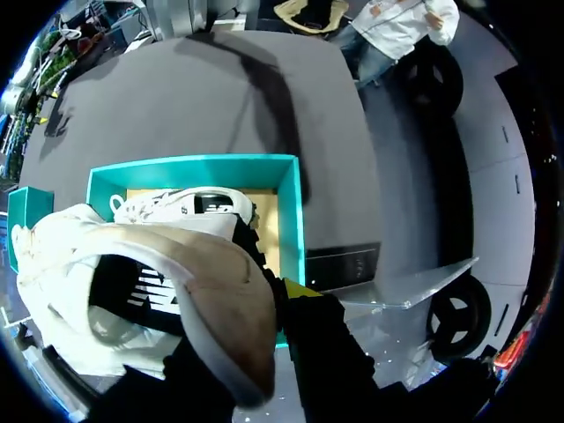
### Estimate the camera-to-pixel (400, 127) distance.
roughly 58.5 inches

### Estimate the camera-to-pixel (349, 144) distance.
roughly 17.5 inches

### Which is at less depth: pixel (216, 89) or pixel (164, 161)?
pixel (164, 161)

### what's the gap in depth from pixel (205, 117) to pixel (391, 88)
roughly 46.0 inches

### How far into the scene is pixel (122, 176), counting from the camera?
roughly 10.0 inches

